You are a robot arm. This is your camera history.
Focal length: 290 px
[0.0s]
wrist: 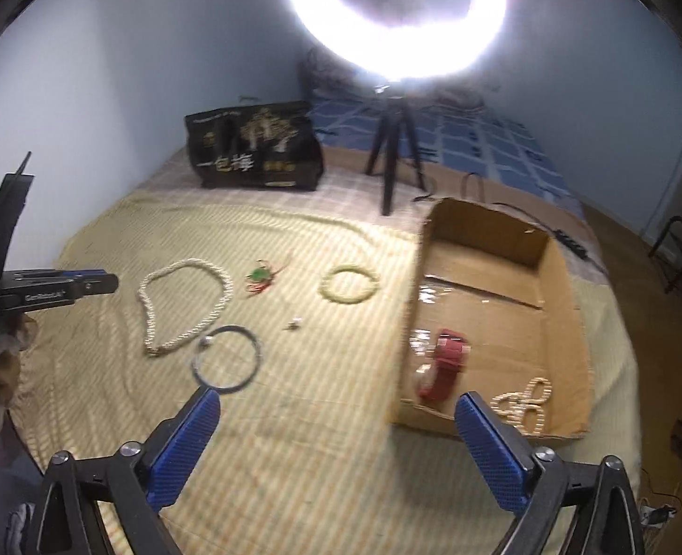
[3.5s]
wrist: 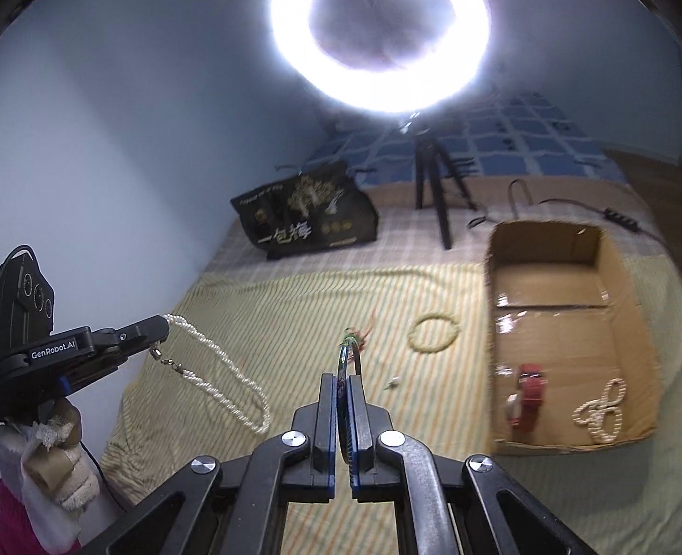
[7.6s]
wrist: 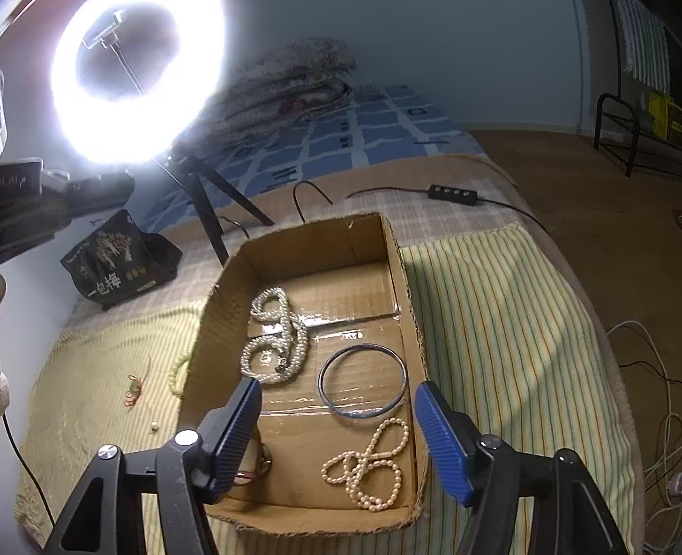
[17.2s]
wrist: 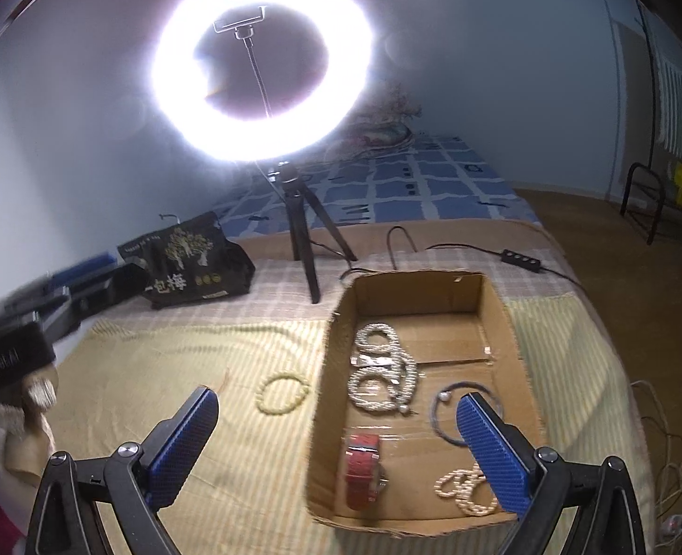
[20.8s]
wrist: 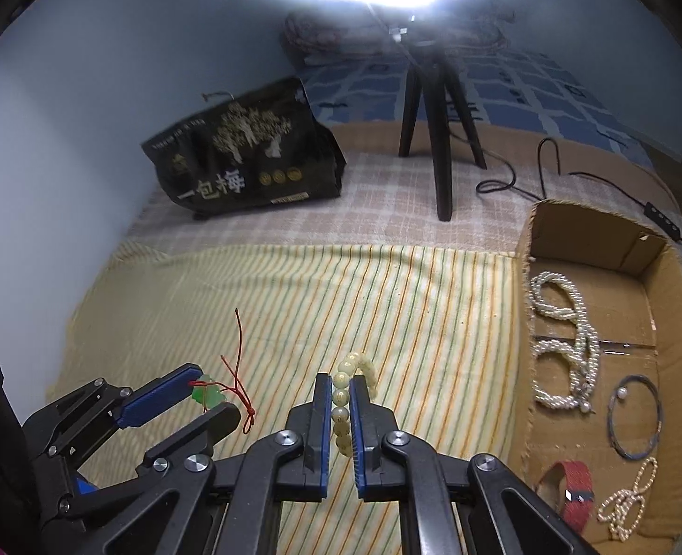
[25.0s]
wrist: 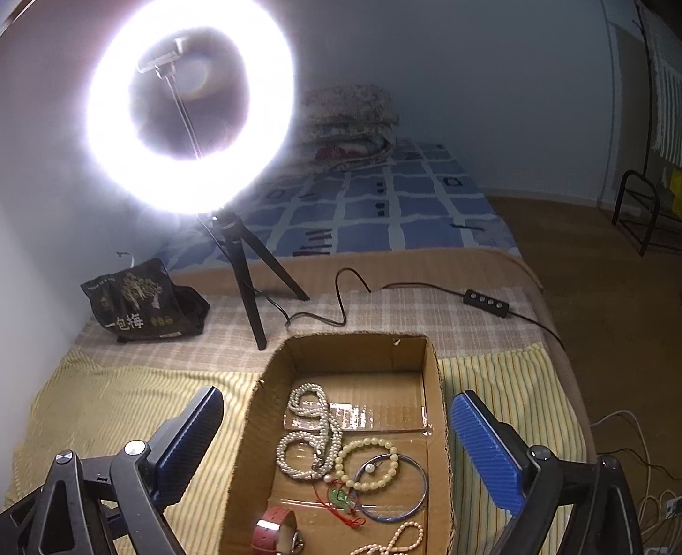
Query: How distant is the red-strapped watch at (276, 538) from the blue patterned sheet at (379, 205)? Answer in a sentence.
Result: The 3D distance between the blue patterned sheet at (379, 205) and the red-strapped watch at (276, 538) comes to 74.0 centimetres.
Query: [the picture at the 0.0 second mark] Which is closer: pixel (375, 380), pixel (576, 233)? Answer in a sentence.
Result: Checking pixel (375, 380) against pixel (576, 233), the one with less depth is pixel (375, 380).
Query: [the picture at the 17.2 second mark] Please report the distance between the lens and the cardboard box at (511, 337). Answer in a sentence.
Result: The distance between the lens and the cardboard box at (511, 337) is 23.3 centimetres.
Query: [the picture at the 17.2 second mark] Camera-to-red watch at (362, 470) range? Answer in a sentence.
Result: The estimated depth of the red watch at (362, 470) from the camera is 16.5 centimetres.
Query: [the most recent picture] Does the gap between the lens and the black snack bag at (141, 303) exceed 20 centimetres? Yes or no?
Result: Yes.
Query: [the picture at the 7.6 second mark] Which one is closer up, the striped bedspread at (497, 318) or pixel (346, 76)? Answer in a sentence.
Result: The striped bedspread at (497, 318) and pixel (346, 76) differ in depth, and the closer of them is the striped bedspread at (497, 318).
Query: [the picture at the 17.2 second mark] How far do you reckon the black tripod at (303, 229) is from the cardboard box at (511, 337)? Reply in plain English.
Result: Straight-line distance, the black tripod at (303, 229) to the cardboard box at (511, 337): 29.9 centimetres.
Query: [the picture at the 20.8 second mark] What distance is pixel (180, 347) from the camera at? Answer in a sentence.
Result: The picture puts pixel (180, 347) at a depth of 26.1 centimetres.
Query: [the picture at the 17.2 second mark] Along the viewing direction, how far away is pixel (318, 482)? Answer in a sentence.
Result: The camera sees pixel (318, 482) at a depth of 17.7 centimetres.
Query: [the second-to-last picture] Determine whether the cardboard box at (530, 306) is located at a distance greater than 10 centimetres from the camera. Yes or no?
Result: Yes.
